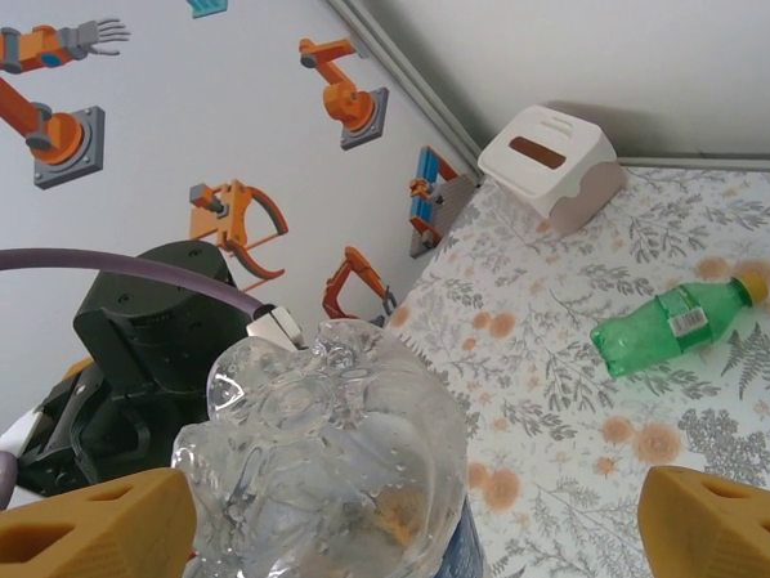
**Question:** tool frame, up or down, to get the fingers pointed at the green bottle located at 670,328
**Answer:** down

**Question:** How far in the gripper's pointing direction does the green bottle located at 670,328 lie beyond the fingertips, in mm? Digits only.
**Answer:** 344

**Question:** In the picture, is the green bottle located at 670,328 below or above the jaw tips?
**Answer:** above

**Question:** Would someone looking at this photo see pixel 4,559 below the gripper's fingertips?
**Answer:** yes

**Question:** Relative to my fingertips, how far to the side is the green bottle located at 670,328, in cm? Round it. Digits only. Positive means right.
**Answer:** 24

